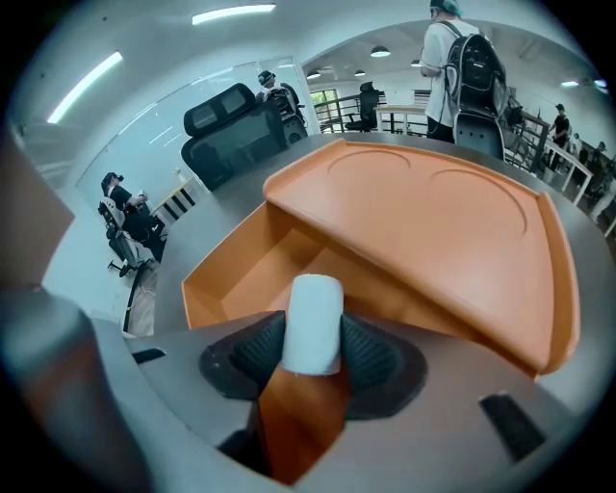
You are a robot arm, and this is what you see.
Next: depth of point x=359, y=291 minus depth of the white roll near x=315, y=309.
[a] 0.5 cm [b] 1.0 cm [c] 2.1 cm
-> [c] 2.1 cm
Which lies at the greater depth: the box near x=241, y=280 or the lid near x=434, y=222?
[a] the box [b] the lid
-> [a] the box
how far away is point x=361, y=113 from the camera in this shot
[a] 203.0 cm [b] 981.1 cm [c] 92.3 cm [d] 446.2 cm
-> [a] 203.0 cm
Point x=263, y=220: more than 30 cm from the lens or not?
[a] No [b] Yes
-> [a] No
